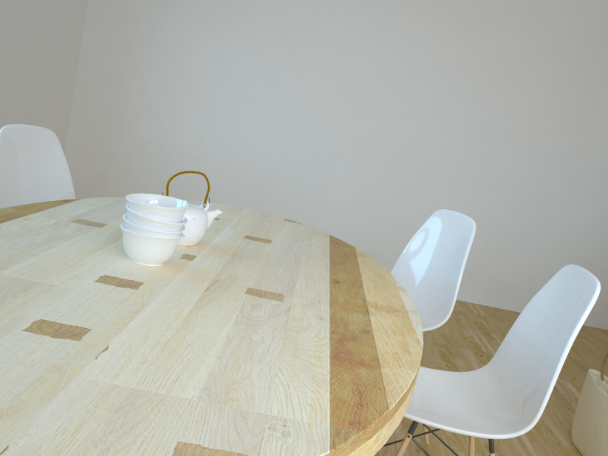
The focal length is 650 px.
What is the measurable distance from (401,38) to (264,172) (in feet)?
4.76

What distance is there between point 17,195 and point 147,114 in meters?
2.48

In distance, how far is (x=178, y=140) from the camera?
502 centimetres

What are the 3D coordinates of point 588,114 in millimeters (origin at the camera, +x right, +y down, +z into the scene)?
(2156, -856, 4866)

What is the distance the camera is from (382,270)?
2.07 meters

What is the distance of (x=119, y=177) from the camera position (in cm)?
508

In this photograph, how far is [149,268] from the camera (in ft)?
5.15

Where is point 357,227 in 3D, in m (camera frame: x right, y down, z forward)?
(0.41, -0.01, 5.07)

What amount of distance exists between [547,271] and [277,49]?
8.85 ft

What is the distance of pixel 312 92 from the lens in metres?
4.92

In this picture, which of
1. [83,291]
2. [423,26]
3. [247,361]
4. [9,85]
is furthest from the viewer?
[423,26]

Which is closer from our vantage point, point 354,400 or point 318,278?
point 354,400

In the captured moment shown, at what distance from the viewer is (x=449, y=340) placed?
4016mm

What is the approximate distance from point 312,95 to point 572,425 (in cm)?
300

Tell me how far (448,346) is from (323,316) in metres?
2.62

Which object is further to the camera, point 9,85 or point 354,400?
point 9,85

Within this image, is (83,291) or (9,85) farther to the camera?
(9,85)

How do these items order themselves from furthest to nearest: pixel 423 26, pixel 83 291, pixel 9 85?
1. pixel 423 26
2. pixel 9 85
3. pixel 83 291

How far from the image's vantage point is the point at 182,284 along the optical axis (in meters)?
1.50

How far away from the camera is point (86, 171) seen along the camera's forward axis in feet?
16.7

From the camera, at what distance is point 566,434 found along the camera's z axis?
2.93 meters

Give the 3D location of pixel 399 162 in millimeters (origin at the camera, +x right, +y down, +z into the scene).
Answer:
(731, -499, 4981)

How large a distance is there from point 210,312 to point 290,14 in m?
3.92
